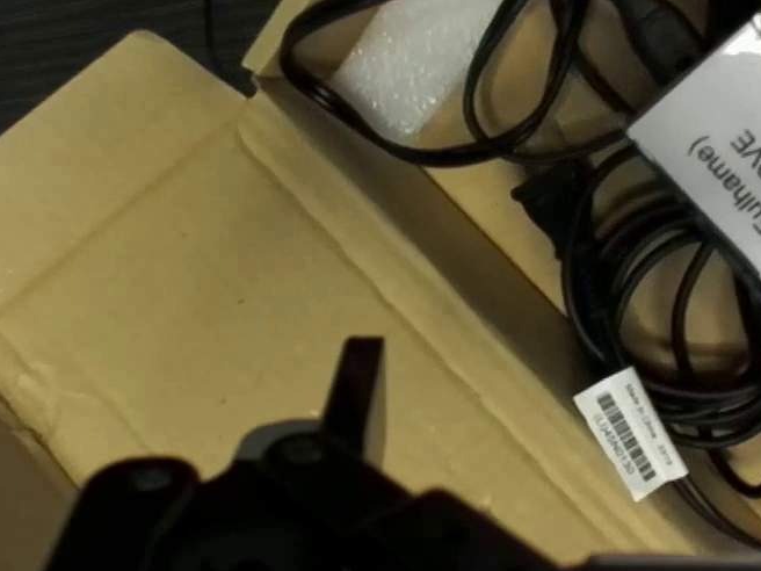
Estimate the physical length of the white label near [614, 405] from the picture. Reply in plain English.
Approximately 3.2 cm.
